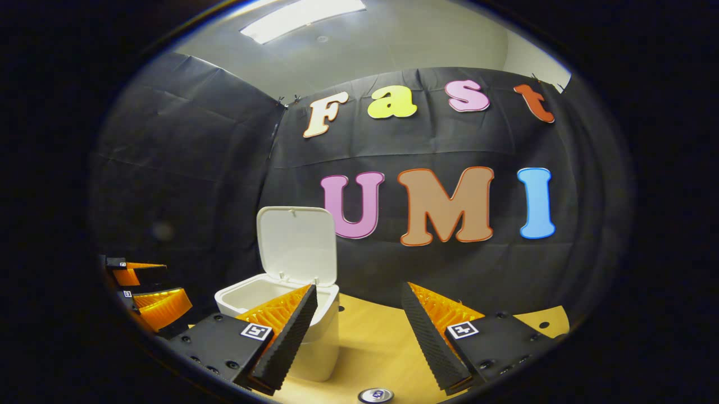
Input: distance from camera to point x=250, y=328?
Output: 6.8 cm
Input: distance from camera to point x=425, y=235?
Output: 62.3 cm
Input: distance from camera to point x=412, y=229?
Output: 64.7 cm
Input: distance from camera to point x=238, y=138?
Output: 84.3 cm
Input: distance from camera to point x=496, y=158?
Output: 47.1 cm
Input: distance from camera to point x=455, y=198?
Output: 56.4 cm
